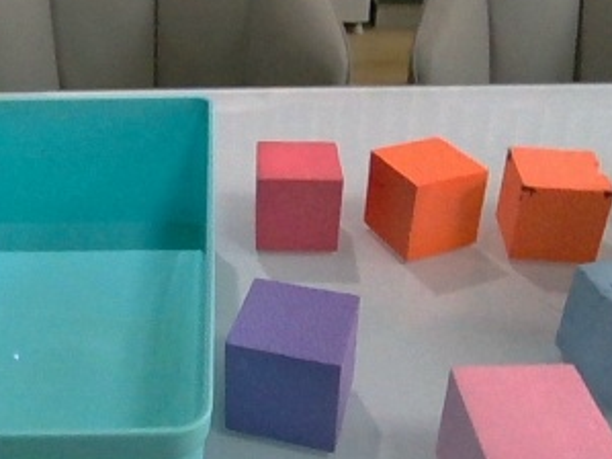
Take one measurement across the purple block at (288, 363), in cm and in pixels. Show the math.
Real size ≈ 7.9 cm
Edges: (275, 437), (302, 286)
Size in pixels = sqrt((302 - 275)^2 + (437 - 286)^2) = 153 px
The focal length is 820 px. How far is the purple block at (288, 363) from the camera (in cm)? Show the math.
Distance from the camera = focal length * real size / size in pixels = 820 * 7.9 / 153 = 42.3 cm
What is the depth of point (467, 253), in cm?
58.5
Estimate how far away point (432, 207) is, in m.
0.554
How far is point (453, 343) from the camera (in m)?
0.499
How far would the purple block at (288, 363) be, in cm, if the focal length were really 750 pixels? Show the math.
Distance from the camera = focal length * real size / size in pixels = 750 * 7.9 / 153 = 38.7 cm
